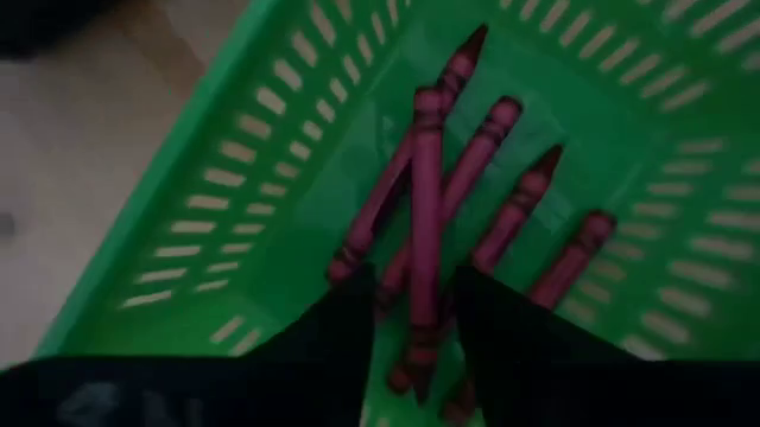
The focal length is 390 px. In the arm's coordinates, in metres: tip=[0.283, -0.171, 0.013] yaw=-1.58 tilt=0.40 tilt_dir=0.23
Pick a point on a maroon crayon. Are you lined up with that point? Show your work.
Maroon crayon: at (424, 214)
Where the gripper would land: (418, 283)
Gap right in the picture ~ 0.002 m
Gap up in the picture ~ 0.020 m
Picture right, in the arm's axes = (cos(yaw), sin(yaw)) = (cos(-1.58), sin(-1.58)) = (-0.009, -1.000)
Picture up, in the arm's axes = (-sin(yaw), cos(yaw)) = (1.000, -0.009)
Move = gap right * picture right + gap up * picture up = 0.002 * (-0.009, -1.000) + 0.020 * (1.000, -0.009) = (0.020, -0.002) m
New position = tip + move = (0.283, -0.171) + (0.020, -0.002) = (0.303, -0.173) m
Distance to move = sqrt(0.020**2 + (-0.002)**2) = 0.02010 m
Lined up (within 0.02 m)? 0.02010 >= 0.02, so no
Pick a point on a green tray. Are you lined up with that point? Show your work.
Green tray: at (239, 178)
Where the gripper would land: (418, 283)
Gap right in the picture ~ -0.046 m
Gap up in the picture ~ 0.030 m
Picture right, in the arm's axes = (cos(yaw), sin(yaw)) = (cos(-1.58), sin(-1.58)) = (-0.009, -1.000)
Picture up, in the arm's axes = (-sin(yaw), cos(yaw)) = (1.000, -0.009)
Move = gap right * picture right + gap up * picture up = -0.046 * (-0.009, -1.000) + 0.030 * (1.000, -0.009) = (0.030, 0.046) m
New position = tip + move = (0.283, -0.171) + (0.030, 0.046) = (0.313, -0.125) m
Distance to move = sqrt(0.030**2 + 0.046**2) = 0.055 m
Lined up (within 0.02 m)? 0.055 >= 0.02, so no
